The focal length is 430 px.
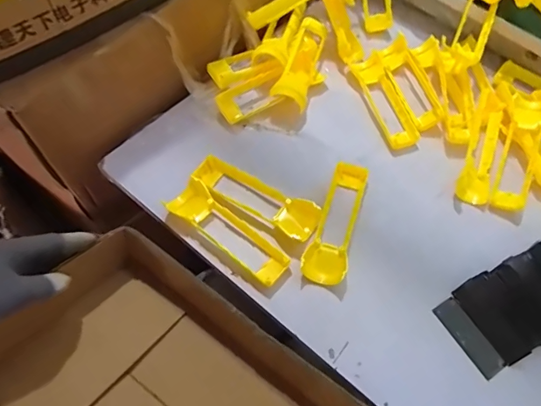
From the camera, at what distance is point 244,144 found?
601mm

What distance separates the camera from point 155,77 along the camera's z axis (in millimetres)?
581

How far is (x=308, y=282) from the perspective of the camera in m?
0.489

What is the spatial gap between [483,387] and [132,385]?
0.383 m

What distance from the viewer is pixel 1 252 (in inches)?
16.16

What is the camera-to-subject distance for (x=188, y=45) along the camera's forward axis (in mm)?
604

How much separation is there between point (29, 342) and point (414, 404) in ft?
1.349

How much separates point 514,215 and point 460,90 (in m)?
0.207

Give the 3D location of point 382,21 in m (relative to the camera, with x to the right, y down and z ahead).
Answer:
(0.182, -0.290, 0.703)

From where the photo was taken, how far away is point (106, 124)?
0.563 m

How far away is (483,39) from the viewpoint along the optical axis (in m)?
0.605

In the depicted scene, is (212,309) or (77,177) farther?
(77,177)

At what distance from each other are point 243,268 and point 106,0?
32.7 centimetres

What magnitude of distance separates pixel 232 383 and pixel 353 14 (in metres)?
0.586

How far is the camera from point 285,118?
612mm

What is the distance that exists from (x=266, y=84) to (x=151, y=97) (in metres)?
0.157

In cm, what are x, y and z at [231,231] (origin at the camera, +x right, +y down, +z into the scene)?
(-4.6, 3.5, 52.7)

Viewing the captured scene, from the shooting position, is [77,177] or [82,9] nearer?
[82,9]

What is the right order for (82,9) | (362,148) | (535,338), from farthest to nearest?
(362,148)
(82,9)
(535,338)

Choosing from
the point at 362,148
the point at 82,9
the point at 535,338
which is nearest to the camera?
the point at 535,338

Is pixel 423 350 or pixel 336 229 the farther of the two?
pixel 336 229

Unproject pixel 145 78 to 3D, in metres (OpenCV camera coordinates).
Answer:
(-0.155, -0.155, 0.571)

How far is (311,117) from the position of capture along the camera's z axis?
619 millimetres
